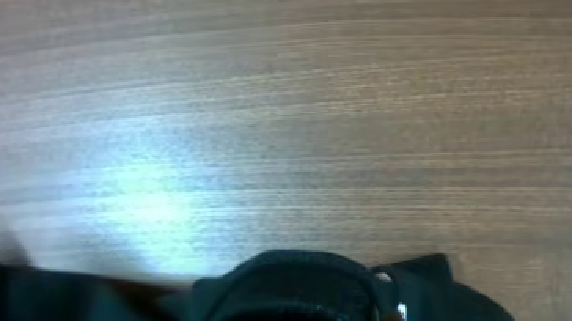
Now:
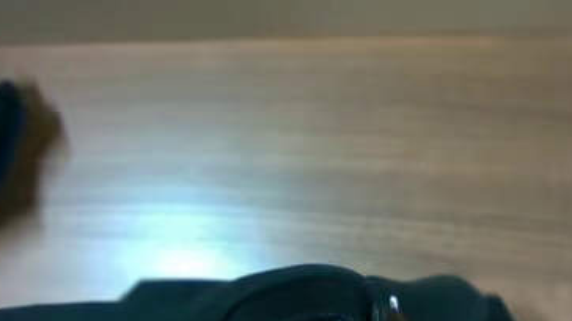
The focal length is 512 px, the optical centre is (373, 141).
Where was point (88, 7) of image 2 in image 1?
out of view
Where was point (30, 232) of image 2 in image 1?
out of view
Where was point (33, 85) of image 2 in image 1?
out of view
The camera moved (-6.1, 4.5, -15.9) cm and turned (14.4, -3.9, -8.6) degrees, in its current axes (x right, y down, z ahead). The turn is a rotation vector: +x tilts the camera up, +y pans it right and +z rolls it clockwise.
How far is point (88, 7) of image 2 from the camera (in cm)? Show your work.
Same point in image 1: out of view, so can't triangulate
Depth ~ 65.4 cm
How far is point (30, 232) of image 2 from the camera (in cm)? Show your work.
Same point in image 1: out of view, so can't triangulate
Depth ~ 62.3 cm
